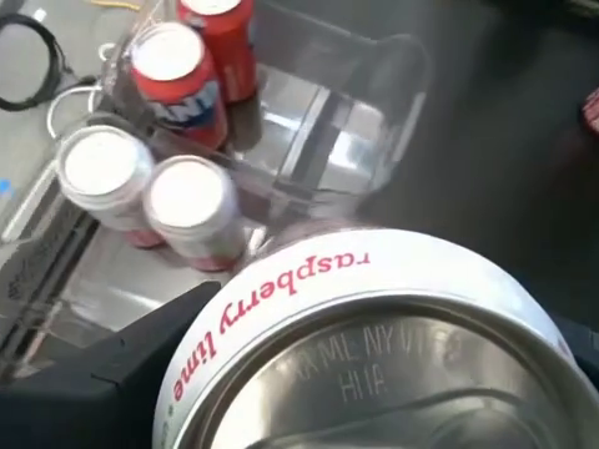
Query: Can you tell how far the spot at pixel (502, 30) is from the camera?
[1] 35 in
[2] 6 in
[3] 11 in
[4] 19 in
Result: [4]
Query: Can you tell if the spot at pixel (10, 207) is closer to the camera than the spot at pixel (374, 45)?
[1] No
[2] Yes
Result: [2]
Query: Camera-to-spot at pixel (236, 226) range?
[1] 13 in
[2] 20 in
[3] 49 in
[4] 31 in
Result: [1]
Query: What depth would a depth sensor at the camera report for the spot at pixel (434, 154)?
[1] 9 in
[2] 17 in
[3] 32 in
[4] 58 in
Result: [2]
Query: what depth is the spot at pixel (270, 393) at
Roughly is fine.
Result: 2 in
